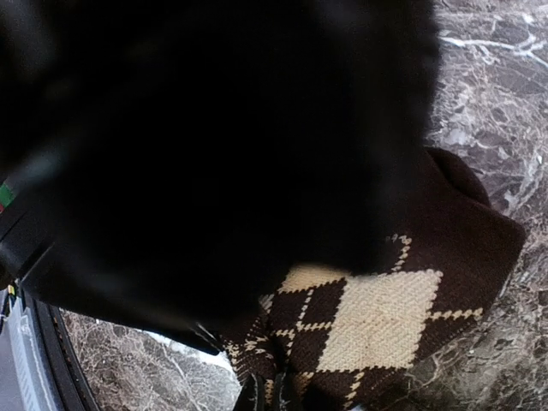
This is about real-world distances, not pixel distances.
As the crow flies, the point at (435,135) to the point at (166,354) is 152 mm.
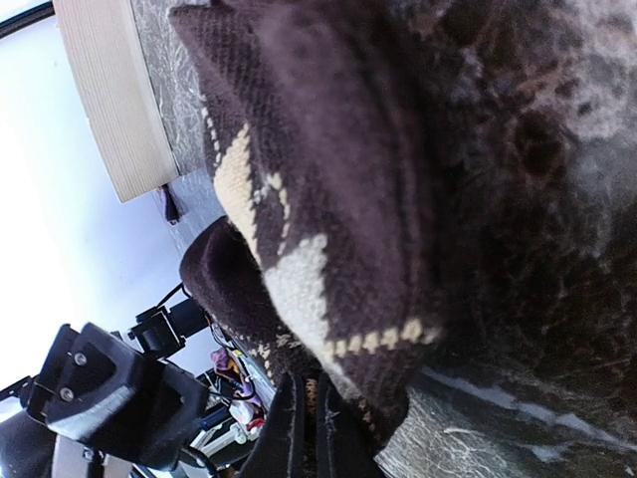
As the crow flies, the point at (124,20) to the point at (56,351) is 213 mm.
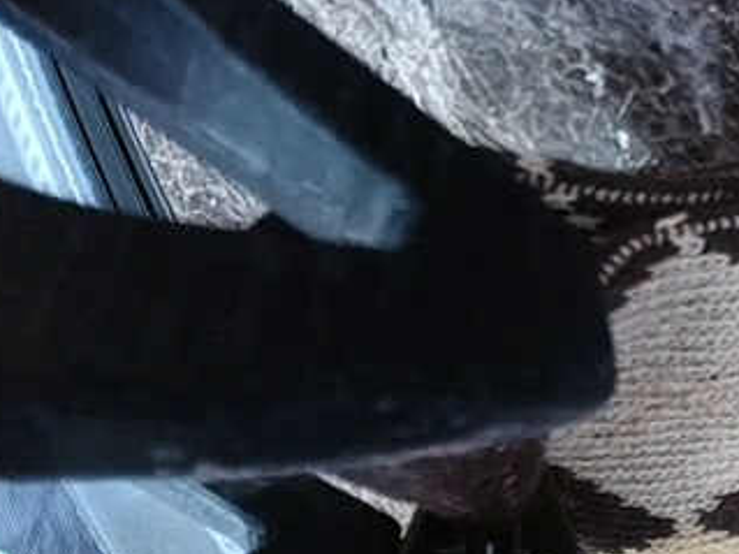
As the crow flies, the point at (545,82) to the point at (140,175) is 162 mm.
